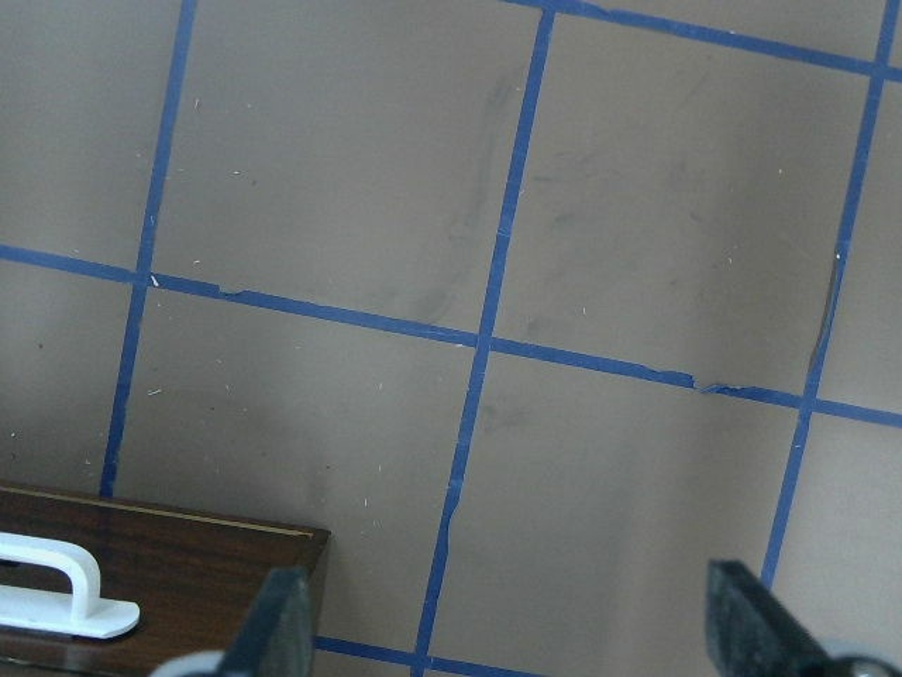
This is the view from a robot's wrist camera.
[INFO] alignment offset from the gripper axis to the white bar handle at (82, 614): left by 19.6 cm, down by 9.2 cm
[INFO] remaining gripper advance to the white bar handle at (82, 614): 14.8 cm
